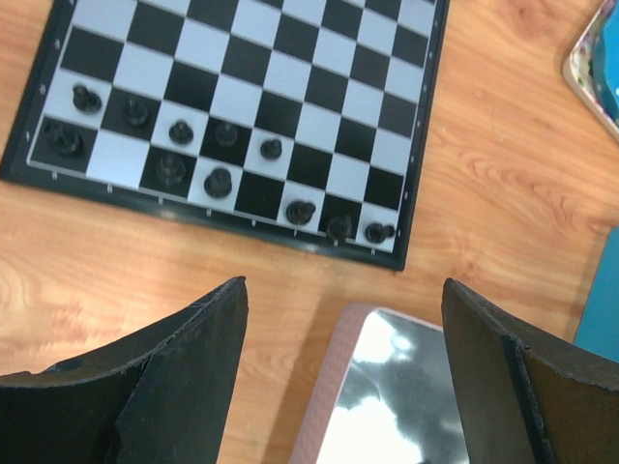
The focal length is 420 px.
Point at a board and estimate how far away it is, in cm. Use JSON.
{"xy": [230, 58], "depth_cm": 30.3}
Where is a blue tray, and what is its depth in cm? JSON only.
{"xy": [607, 290], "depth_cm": 41.2}
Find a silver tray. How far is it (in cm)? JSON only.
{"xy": [375, 387], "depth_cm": 33.8}
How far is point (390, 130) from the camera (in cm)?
34.4
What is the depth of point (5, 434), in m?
0.048
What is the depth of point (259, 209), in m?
0.302
